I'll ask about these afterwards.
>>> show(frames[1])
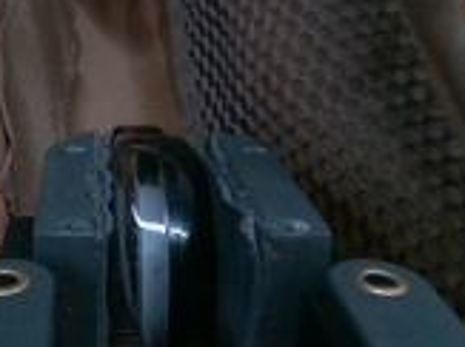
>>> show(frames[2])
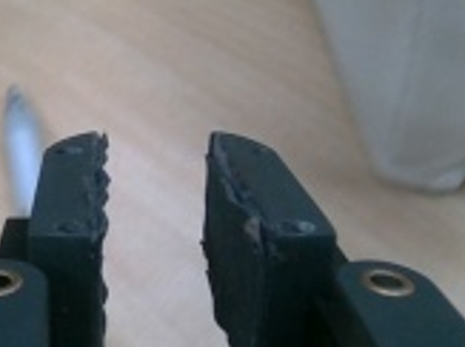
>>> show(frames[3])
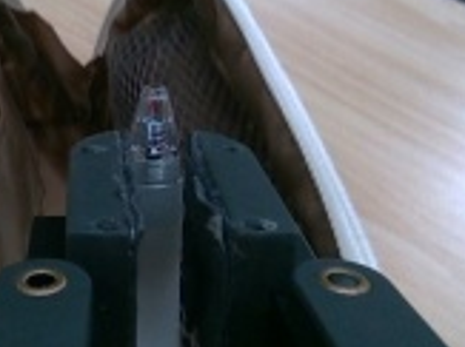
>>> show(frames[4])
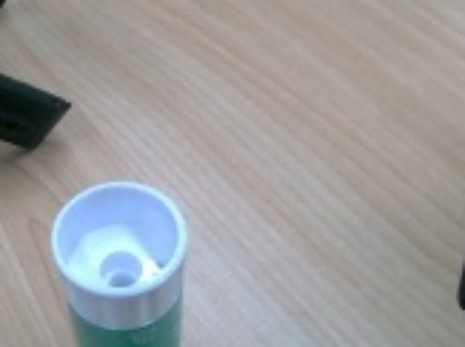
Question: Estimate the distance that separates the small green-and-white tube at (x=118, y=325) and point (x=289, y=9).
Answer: 23.2 cm

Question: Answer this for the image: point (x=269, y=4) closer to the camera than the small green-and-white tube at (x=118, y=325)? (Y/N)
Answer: N

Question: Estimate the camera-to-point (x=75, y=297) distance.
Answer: 11.5 cm

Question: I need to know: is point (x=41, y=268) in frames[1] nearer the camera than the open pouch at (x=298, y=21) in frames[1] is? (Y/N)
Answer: Y

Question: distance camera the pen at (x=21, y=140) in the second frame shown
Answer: 18.1 cm

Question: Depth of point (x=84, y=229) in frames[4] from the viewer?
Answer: 12.3 cm

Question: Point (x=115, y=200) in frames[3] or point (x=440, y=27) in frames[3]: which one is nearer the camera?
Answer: point (x=115, y=200) in frames[3]

